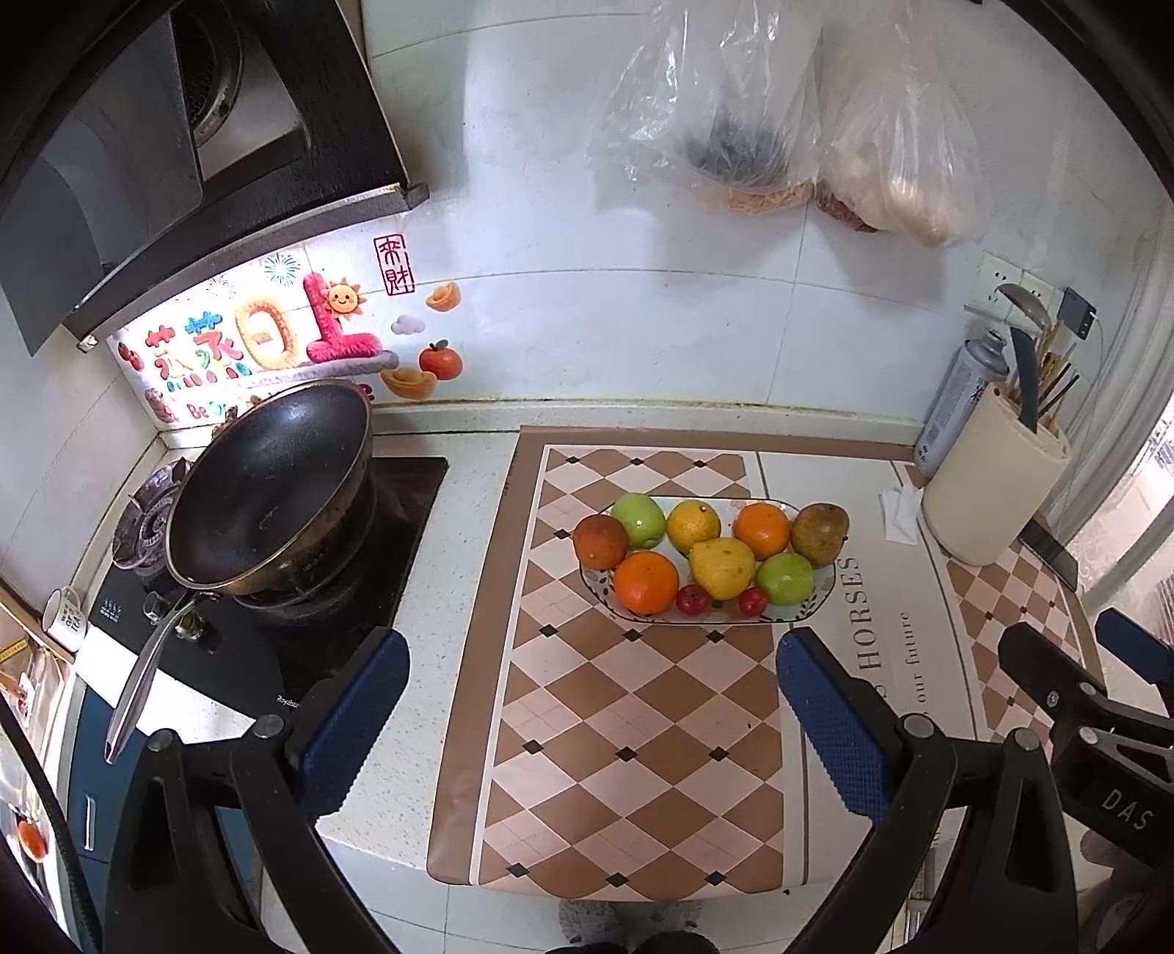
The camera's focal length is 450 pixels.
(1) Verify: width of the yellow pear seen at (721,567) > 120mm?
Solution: nope
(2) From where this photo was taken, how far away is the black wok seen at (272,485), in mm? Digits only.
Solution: 494
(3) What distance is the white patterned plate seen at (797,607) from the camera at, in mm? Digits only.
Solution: 417
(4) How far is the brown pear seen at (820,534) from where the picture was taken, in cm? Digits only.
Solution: 40.4
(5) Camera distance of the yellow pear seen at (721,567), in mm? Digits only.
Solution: 404
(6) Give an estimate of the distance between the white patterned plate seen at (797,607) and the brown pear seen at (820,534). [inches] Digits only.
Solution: 3.1
